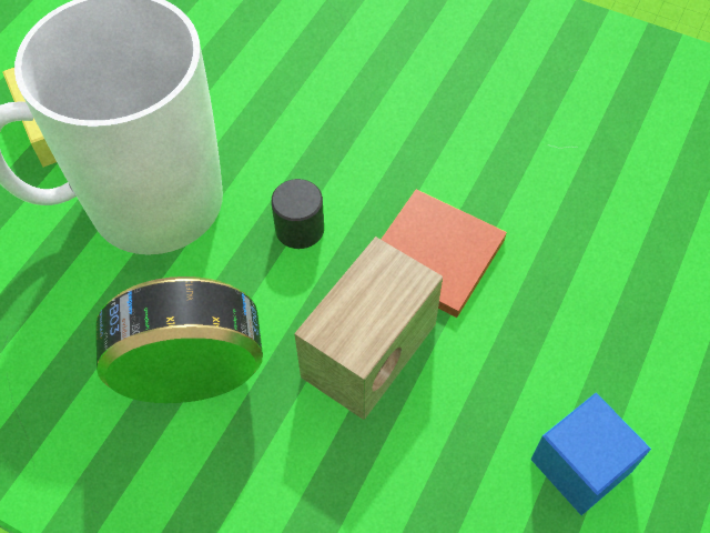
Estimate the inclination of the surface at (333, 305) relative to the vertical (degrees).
90
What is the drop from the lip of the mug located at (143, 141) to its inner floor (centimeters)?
12.6
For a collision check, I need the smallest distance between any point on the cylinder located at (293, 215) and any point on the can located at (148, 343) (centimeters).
6.5
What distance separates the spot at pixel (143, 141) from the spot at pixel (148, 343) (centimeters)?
10.5
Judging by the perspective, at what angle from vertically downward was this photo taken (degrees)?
31
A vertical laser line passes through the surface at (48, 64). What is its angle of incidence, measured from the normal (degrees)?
89
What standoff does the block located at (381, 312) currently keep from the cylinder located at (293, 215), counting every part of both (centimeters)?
4.7
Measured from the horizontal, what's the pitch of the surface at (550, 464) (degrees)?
90
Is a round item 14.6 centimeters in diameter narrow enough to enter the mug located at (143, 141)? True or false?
false
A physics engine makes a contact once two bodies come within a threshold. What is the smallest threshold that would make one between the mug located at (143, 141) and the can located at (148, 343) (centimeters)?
6.4
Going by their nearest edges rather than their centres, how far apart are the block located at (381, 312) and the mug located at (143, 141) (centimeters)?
10.6
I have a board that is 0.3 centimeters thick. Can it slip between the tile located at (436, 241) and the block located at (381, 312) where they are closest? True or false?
true
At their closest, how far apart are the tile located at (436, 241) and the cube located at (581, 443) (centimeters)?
9.0
